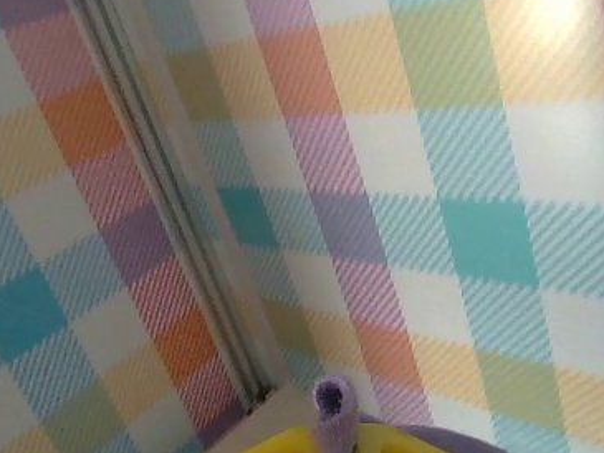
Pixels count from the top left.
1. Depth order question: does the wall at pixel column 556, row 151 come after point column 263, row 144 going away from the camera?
no
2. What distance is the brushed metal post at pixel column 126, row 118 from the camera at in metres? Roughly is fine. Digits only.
0.85
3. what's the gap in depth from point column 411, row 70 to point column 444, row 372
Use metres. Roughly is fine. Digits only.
0.17
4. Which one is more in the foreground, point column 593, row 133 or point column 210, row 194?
point column 593, row 133
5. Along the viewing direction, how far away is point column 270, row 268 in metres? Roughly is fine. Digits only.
0.86
